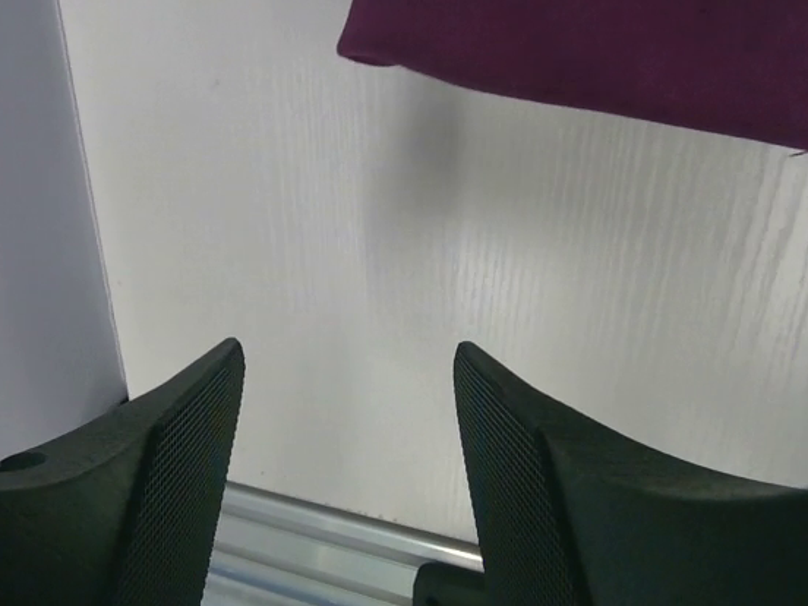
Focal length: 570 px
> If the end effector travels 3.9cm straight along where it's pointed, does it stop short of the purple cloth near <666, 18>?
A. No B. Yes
B.
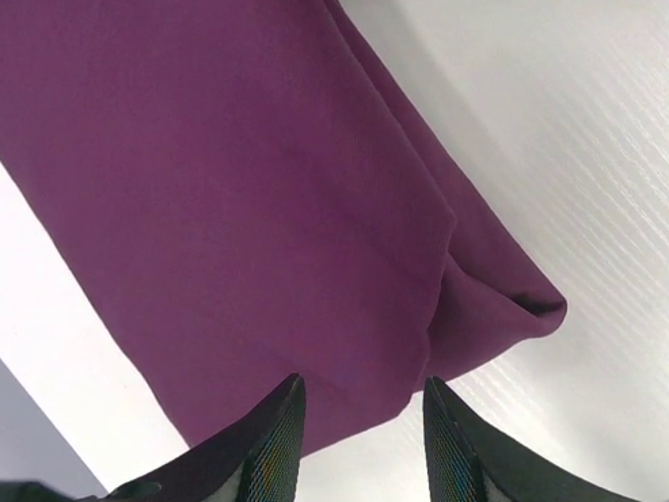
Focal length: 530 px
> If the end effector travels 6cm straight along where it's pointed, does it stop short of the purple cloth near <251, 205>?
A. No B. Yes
B.
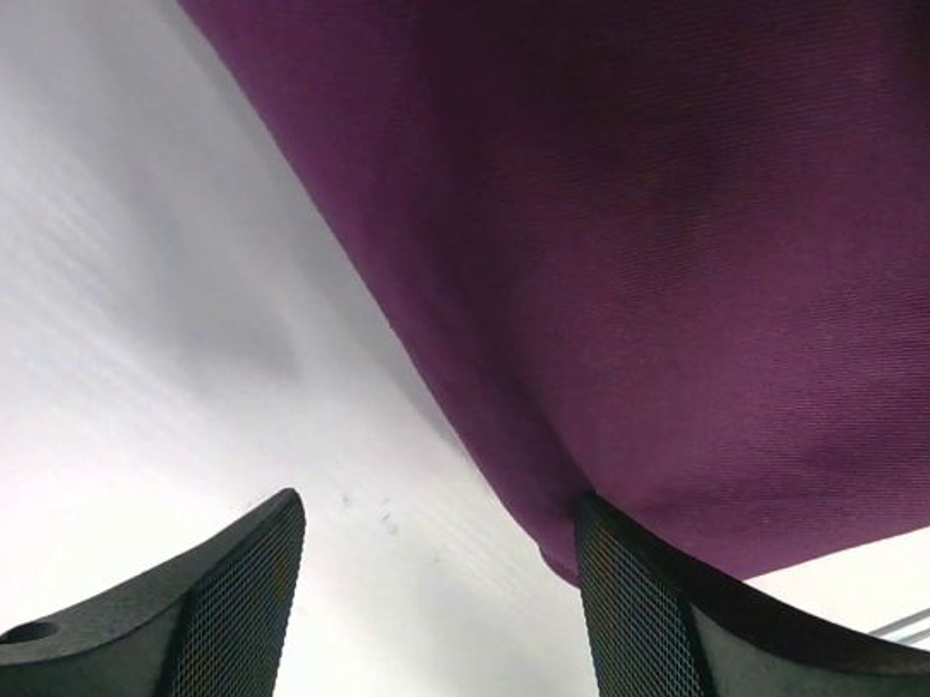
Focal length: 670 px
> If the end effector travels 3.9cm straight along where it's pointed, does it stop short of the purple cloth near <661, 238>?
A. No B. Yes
A.
